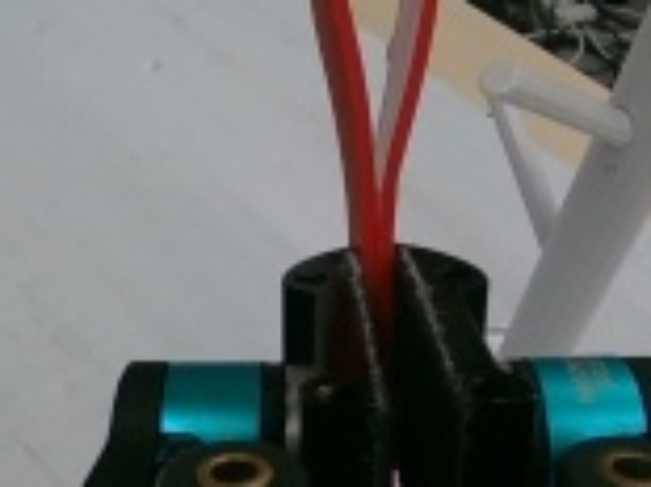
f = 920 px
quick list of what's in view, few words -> black and teal gripper, red strip, white frame, pale surface, tangled cords
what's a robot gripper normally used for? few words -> grasping and holding objects
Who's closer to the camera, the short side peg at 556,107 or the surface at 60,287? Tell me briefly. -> It's the short side peg at 556,107.
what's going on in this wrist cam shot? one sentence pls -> A black gripper with teal bands has a red strip between its jaws, over a pale surface with a white frame on the right.
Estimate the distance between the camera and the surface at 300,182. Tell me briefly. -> I'd say 36.7 cm.
